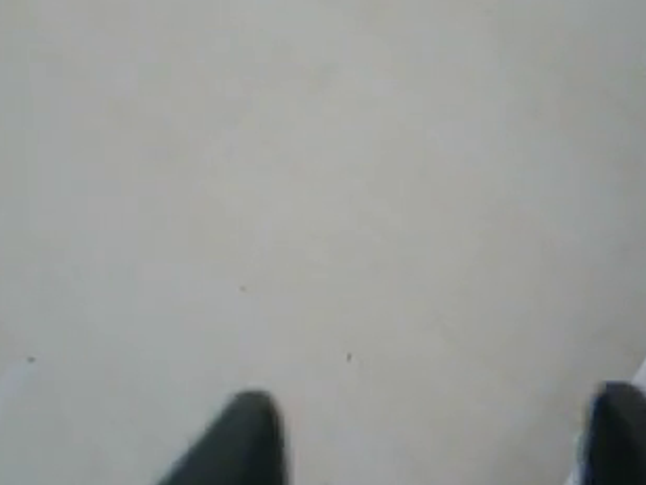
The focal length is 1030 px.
Q1. Distance from the point at (84, 28) to the point at (141, 383) (centimetres)? Reply in plain English.
A1. The vector from the point at (141, 383) to the point at (84, 28) has a length of 21.7cm.

Q2. Along the viewing direction, how far away is the point at (371, 139) (centimetres)? Reply in plain English.
A2. The photo places the point at (371, 139) at a depth of 39.1cm.

Q3. Depth reading at the point at (42, 371) (centimetres)? Reply in plain English.
A3. The distance from the camera to the point at (42, 371) is 46.5cm.

Q4. Range to the point at (611, 197) (centimetres)? Reply in plain English.
A4. From where the picture was taken, the point at (611, 197) is about 31.6cm away.

Q5. Say how far the point at (611, 197) is from the point at (126, 402). Use centimetres. Reply in plain English.
A5. The vector from the point at (611, 197) to the point at (126, 402) has a length of 21.4cm.

